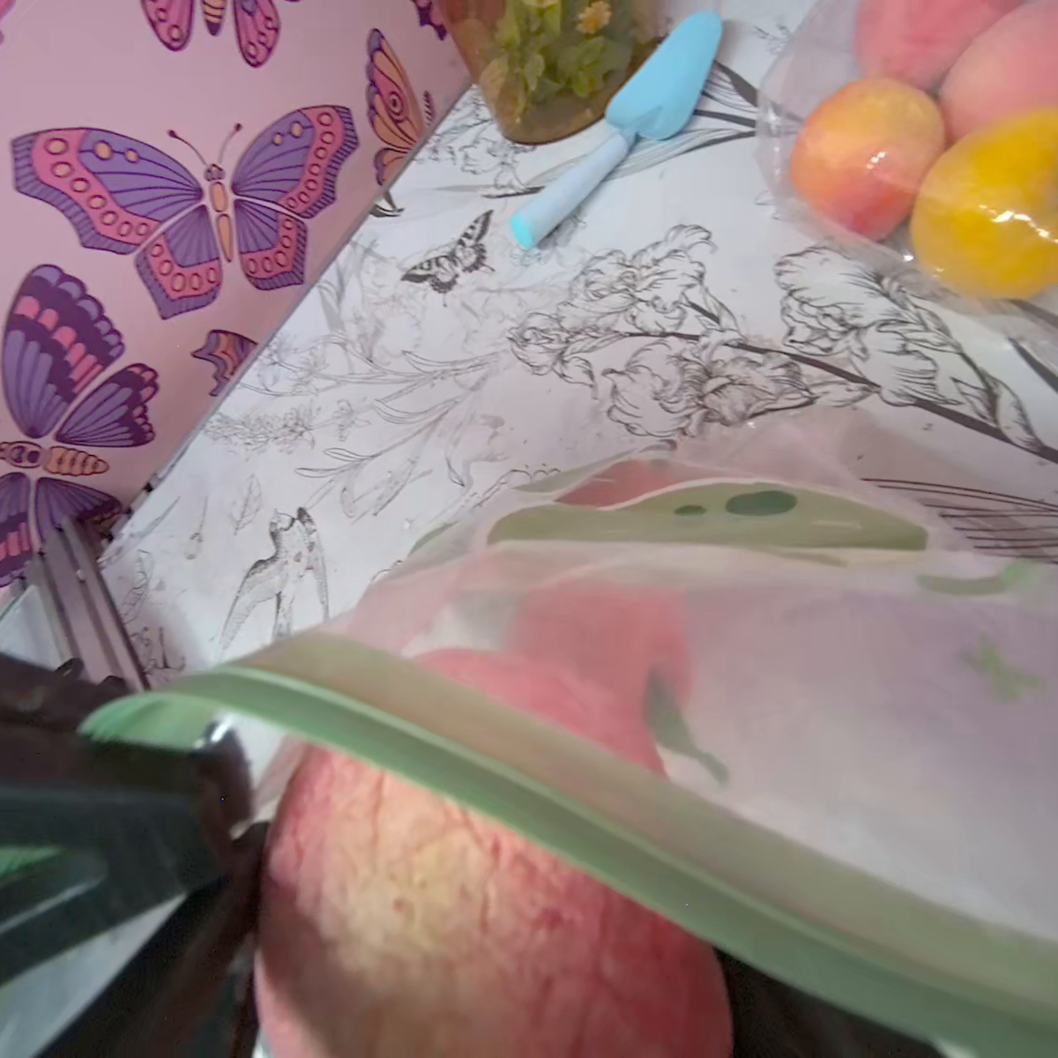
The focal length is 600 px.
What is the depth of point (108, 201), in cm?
50.5
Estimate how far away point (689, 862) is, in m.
0.074
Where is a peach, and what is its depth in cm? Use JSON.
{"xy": [874, 137], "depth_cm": 28.0}
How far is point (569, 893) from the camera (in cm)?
6.9
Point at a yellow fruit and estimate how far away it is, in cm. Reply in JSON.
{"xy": [1003, 240], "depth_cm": 25.0}
